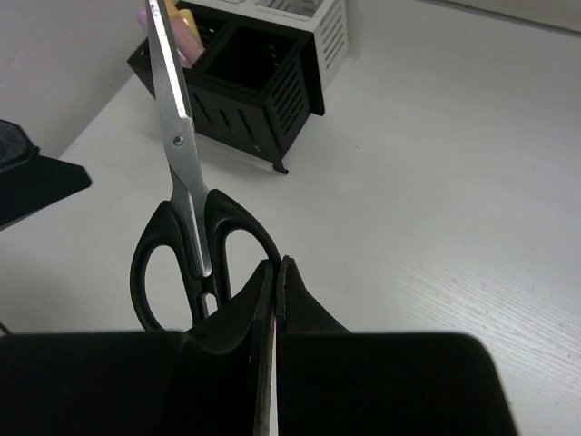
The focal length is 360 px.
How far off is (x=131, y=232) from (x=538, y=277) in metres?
0.474

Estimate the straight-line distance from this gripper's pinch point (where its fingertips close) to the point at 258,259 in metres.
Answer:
0.276

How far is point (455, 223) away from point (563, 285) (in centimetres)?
11.6

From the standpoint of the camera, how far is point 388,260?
0.393 metres

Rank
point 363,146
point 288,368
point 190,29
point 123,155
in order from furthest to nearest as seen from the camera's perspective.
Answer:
point 123,155 → point 363,146 → point 190,29 → point 288,368

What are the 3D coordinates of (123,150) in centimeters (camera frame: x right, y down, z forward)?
(-24.9, -10.3, 52.6)

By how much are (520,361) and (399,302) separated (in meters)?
0.119

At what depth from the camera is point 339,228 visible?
0.418 metres

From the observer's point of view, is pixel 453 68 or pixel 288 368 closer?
pixel 288 368

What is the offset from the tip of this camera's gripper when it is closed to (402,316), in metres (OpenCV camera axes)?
(0.119, 0.079, 0.218)

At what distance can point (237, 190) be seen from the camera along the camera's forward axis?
0.463m

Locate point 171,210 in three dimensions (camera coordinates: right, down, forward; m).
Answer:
(-0.051, -0.004, 0.151)

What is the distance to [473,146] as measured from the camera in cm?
42.7

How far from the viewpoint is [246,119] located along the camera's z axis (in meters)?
0.380

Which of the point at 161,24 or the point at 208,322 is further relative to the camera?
the point at 161,24

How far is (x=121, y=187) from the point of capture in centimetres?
49.9

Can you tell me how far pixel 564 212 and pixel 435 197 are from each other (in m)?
0.131

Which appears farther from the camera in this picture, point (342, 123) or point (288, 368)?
point (342, 123)

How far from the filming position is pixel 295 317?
85mm

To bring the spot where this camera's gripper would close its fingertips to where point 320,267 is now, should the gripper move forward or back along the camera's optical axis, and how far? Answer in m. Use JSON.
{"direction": "forward", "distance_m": 0.254}

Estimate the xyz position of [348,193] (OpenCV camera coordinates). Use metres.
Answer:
(0.068, -0.033, 0.434)

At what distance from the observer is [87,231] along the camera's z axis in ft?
1.576

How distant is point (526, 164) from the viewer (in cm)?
40.6

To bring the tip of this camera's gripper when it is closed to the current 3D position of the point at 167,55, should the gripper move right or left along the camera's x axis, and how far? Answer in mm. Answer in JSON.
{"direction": "left", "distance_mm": 50}

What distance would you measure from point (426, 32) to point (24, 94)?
22.83 inches

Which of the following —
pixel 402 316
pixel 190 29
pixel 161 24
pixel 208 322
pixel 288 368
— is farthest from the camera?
pixel 190 29

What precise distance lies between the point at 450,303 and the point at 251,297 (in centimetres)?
32.1
